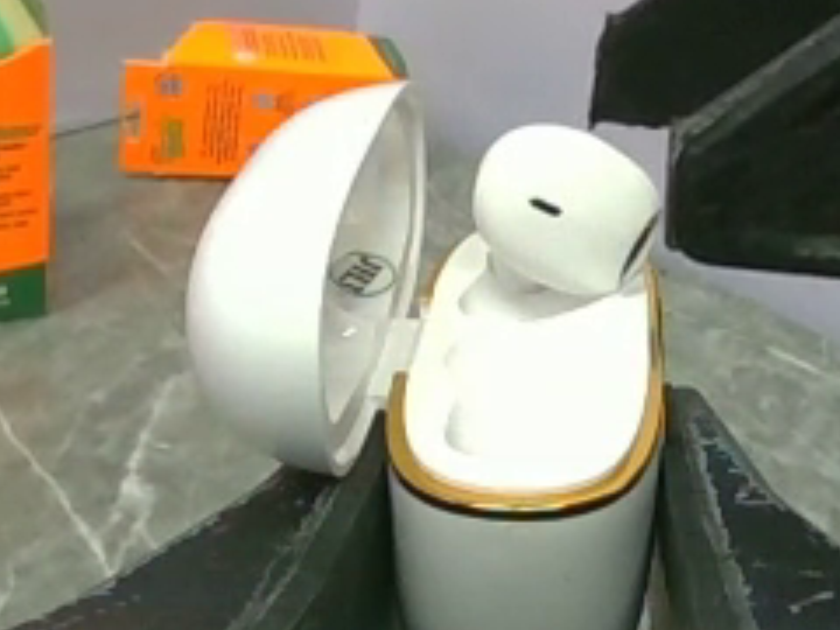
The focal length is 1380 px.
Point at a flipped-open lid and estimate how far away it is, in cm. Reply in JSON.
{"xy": [302, 274], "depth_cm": 10.3}
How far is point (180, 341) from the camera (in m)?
0.654
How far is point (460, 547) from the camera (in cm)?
10.6
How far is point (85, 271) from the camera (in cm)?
68.9
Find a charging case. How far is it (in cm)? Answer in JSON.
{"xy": [519, 540], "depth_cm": 10.5}
